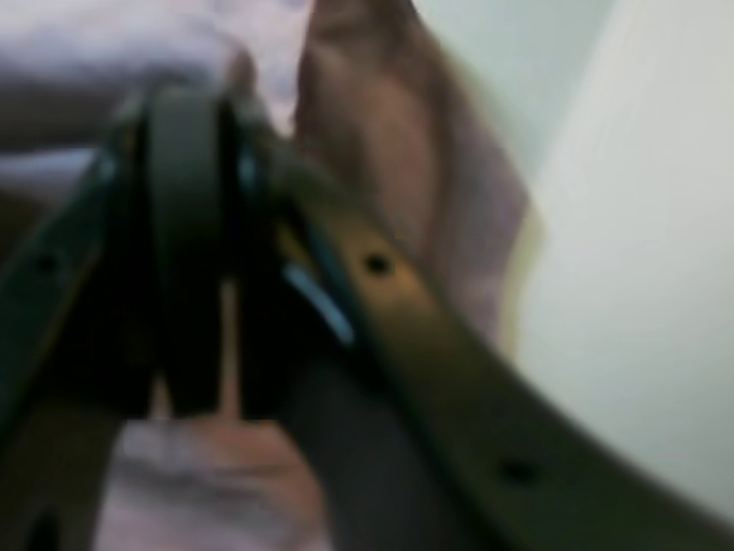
Of the spot at (539, 0) and the spot at (315, 279), which lies nearer to the camera? -> spot at (315, 279)
Please tell me whether the spot at (599, 117) or the spot at (370, 245) is farther from the camera. -> spot at (599, 117)
Which is further off, the spot at (654, 47) or the spot at (720, 481)? -> spot at (654, 47)
How far is the spot at (363, 325) from me, looking through this camera (meters)? Number only. -> 0.076
I'm wondering how far the spot at (654, 47) is from the spot at (720, 481). I need it in meters. Number only. -> 0.155
